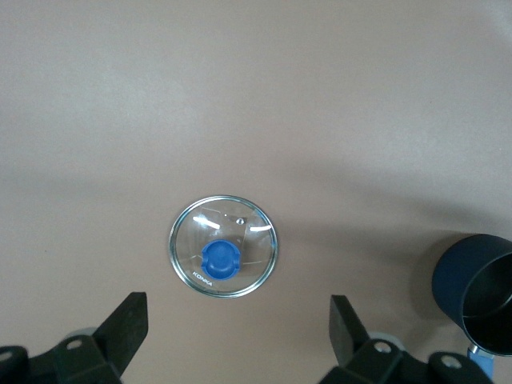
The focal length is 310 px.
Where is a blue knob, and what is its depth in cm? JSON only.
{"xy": [221, 254], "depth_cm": 45.0}
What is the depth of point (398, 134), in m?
0.477
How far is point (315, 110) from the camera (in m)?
0.465
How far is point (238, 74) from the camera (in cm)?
45.2
